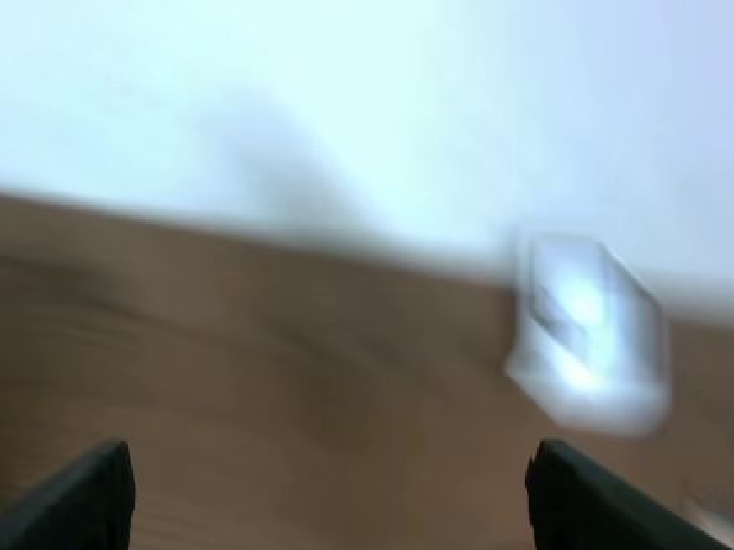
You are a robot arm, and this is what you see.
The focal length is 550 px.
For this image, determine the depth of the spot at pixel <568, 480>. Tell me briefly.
Close to 82 millimetres.
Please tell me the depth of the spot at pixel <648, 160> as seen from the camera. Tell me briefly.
Looks like 459 millimetres.
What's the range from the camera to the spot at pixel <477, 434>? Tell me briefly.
496 millimetres, roughly.
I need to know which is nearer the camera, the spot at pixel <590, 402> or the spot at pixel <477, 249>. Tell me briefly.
Closer: the spot at pixel <590, 402>
